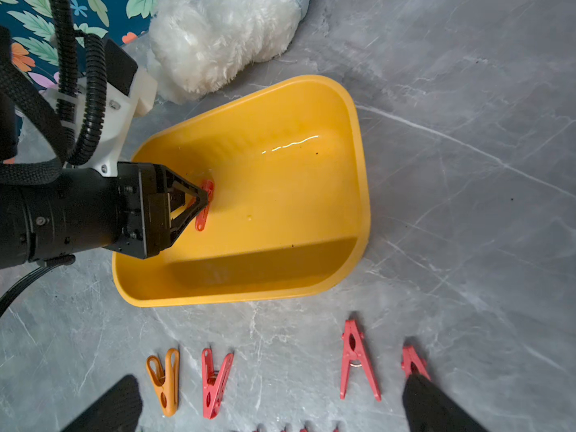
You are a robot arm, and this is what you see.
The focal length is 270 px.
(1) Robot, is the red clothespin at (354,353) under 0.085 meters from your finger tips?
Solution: no
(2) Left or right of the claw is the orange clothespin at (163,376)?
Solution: Relative to my fingers, the orange clothespin at (163,376) is on my left.
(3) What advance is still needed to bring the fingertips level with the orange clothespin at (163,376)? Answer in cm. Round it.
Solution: Along the gripper's pointing direction, the orange clothespin at (163,376) lies ahead of the fingertips by 13 centimeters.
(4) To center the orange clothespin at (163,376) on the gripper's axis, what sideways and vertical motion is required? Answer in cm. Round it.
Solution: To center the orange clothespin at (163,376) on the tool axis, the gripper moves 11 centimeters left and 17 centimeters down.
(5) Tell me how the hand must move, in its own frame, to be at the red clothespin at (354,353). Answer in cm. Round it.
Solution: In the end effector's own frame, reaching the red clothespin at (354,353) takes a move of 7 centimeters right, 8 centimeters down and 9 centimeters forward.
